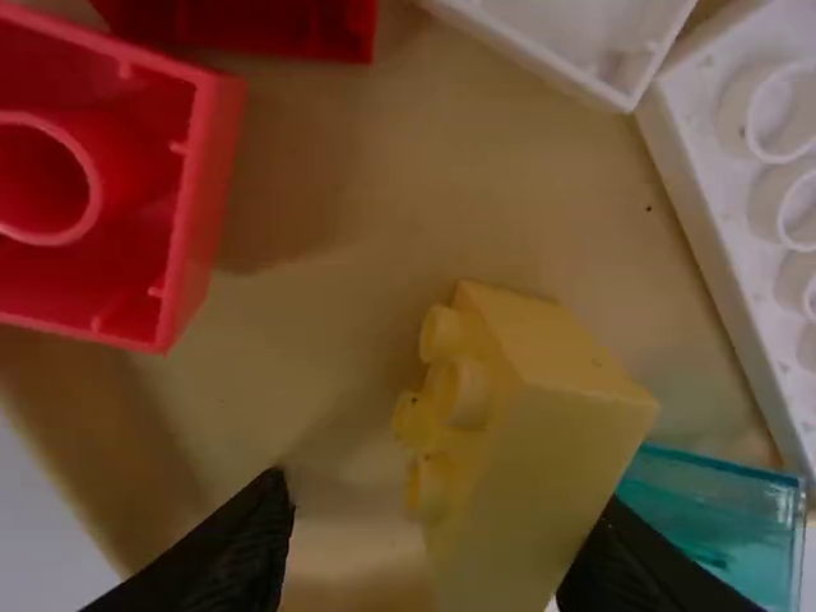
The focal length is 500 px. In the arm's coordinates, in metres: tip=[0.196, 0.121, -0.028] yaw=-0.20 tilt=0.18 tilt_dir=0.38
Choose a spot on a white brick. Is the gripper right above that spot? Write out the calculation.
White brick: at (752, 217)
Going straight down, the gripper lands at: (421, 491)
Offset right in the picture ≈ 0.048 m
Offset up in the picture ≈ 0.052 m
Picture right, in the arm's axes = (cos(yaw), sin(yaw)) = (cos(-0.20), sin(-0.20)) = (0.980, -0.199)
Picture up, in the arm's axes = (-sin(yaw), cos(yaw)) = (0.199, 0.980)
Move = offset right × picture right + offset up × picture up = 0.048 × (0.980, -0.199) + 0.052 × (0.199, 0.980) = (0.057, 0.041) m
Target = tip + move = (0.196, 0.121) + (0.057, 0.041) = (0.253, 0.162) m
Length of the move = √(0.057² + 0.041²) = 0.070 m
Lined up (within 0.02 m)? 0.070 ≥ 0.02, so no
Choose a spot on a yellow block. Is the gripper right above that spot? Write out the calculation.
Yellow block: at (536, 422)
Going straight down, the gripper lands at: (421, 491)
Offset right in the picture ≈ 0.010 m
Offset up in the picture ≈ 0.032 m
Picture right, in the arm's axes = (cos(yaw), sin(yaw)) = (cos(-0.20), sin(-0.20)) = (0.980, -0.199)
Picture up, in the arm's axes = (-sin(yaw), cos(yaw)) = (0.199, 0.980)
Move = offset right × picture right + offset up × picture up = 0.010 × (0.980, -0.199) + 0.032 × (0.199, 0.980) = (0.016, 0.029) m
Target = tip + move = (0.196, 0.121) + (0.016, 0.029) = (0.212, 0.150) m
Length of the move = √(0.016² + 0.029²) = 0.033 m
Lined up (within 0.02 m)? 0.033 ≥ 0.02, so no
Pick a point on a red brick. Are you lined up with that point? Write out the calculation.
Red brick: at (193, 191)
Going straight down, the gripper lands at: (421, 491)
Offset right in the picture ≈ -0.027 m
Offset up in the picture ≈ 0.059 m
Picture right, in the arm's axes = (cos(yaw), sin(yaw)) = (cos(-0.20), sin(-0.20)) = (0.980, -0.199)
Picture up, in the arm's axes = (-sin(yaw), cos(yaw)) = (0.199, 0.980)
Move = offset right × picture right + offset up × picture up = -0.027 × (0.980, -0.199) + 0.059 × (0.199, 0.980) = (-0.015, 0.063) m
Target = tip + move = (0.196, 0.121) + (-0.015, 0.063) = (0.181, 0.184) m
Length of the move = √((-0.015)² + 0.063²) = 0.065 m
Lined up (within 0.02 m)? 0.065 ≥ 0.02, so no
